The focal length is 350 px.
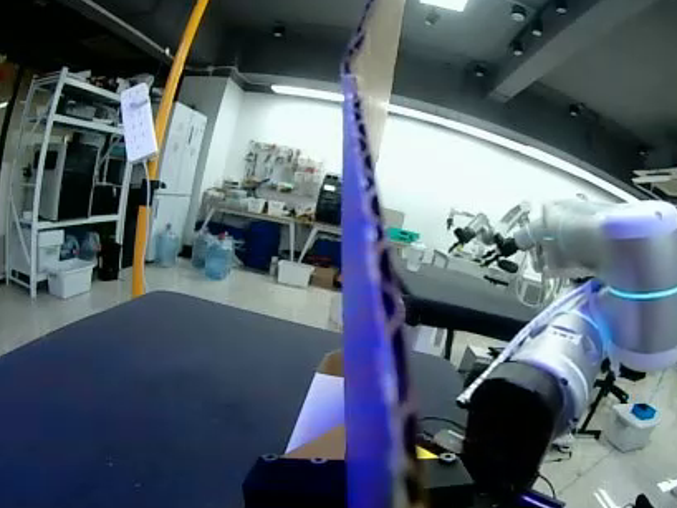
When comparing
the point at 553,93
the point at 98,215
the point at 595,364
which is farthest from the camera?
the point at 553,93

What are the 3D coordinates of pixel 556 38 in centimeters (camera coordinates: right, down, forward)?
(177.6, -192.1, 212.8)

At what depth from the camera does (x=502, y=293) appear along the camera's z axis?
178.2cm

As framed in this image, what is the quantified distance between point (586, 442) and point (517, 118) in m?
4.073

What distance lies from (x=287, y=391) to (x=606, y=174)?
18.375ft

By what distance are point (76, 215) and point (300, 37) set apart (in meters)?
3.675

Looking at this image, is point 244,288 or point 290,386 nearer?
point 290,386

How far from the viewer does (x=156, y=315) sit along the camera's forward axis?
1.928ft

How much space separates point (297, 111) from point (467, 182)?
105.16 inches

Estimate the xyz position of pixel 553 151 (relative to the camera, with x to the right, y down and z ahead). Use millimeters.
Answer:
(3015, -1574, 4181)

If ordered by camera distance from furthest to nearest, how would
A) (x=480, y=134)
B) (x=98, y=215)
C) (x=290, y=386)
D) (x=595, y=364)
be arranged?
(x=480, y=134), (x=98, y=215), (x=290, y=386), (x=595, y=364)

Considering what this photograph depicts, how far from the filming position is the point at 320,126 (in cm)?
486.1

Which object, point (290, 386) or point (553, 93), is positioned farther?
point (553, 93)

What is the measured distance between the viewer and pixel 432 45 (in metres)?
3.689

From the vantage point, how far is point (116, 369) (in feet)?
1.243

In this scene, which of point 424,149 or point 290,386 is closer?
point 290,386

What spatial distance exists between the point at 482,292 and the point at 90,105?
345.0 centimetres

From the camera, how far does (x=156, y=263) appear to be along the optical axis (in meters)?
3.725

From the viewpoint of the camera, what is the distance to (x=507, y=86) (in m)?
3.533

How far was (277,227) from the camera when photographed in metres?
4.468

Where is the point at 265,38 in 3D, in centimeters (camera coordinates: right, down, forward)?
(-108.4, -315.5, 432.3)

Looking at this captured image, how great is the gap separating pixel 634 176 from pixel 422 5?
153.84 inches

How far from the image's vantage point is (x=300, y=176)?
4.872m
